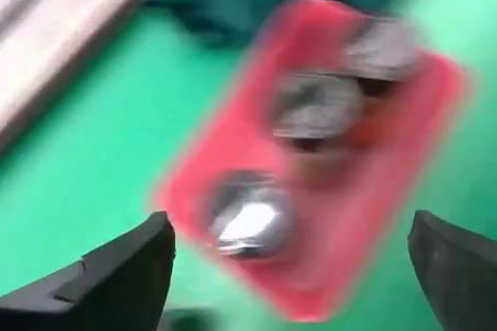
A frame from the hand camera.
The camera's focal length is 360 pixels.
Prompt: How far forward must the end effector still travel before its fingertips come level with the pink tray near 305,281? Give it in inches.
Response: 4.8 inches

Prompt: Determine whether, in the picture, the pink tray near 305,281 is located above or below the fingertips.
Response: below

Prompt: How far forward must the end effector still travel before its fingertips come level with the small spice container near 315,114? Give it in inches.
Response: 3.4 inches

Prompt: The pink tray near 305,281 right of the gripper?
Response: yes

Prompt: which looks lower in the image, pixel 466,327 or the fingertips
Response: pixel 466,327

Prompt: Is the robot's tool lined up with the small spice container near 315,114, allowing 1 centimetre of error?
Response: no

